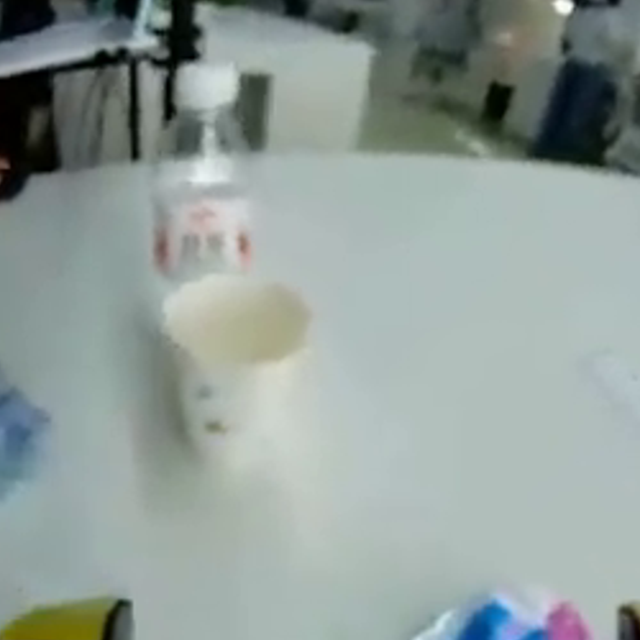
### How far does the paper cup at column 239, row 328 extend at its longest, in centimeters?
9.1 centimeters

